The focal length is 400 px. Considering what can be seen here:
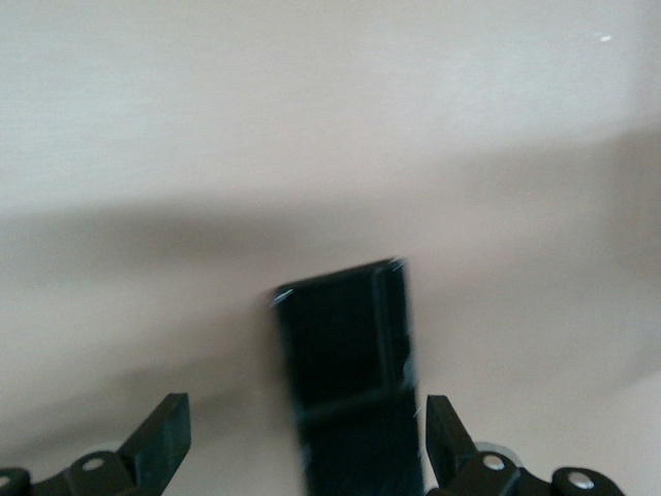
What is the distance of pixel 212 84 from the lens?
16.8cm

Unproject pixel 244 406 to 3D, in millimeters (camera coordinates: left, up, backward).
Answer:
(45, -77, -200)

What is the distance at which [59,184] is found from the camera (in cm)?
15.1

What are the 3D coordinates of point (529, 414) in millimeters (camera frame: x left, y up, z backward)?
(-150, -124, -304)

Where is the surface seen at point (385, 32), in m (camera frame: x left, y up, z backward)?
(-0.025, 0.108, -0.195)

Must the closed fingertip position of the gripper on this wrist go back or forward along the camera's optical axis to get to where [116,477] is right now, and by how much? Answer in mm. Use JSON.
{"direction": "back", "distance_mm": 65}

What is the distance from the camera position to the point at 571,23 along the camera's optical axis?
0.25 meters

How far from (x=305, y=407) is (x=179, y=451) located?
7.1 cm

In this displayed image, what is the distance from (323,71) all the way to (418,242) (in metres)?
0.10

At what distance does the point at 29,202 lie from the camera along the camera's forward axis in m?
0.15

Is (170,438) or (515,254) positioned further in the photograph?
(515,254)

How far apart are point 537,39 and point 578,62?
0.136 ft

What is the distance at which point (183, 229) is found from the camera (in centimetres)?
17.3

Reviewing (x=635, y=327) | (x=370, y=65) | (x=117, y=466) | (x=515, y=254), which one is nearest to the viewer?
(x=117, y=466)

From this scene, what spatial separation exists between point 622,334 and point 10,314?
420mm

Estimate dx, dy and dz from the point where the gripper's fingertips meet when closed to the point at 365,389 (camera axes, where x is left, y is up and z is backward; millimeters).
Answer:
(-27, -10, -48)

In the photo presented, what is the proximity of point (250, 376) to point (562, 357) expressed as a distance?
0.25 m

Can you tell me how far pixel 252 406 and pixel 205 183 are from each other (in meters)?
0.11

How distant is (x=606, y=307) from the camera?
32.4 cm

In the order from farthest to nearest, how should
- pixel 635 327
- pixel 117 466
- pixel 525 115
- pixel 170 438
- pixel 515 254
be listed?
pixel 635 327, pixel 515 254, pixel 525 115, pixel 170 438, pixel 117 466

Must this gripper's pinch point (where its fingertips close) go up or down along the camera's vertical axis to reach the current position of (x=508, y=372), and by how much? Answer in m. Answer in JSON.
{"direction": "down", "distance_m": 0.023}

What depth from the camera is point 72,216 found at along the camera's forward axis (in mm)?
154

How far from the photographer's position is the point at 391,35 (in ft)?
0.65

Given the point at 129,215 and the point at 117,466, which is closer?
the point at 117,466

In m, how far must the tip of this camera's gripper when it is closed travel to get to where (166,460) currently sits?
0.06

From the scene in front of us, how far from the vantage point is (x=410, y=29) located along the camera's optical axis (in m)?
0.20

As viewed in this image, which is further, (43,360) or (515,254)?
(515,254)
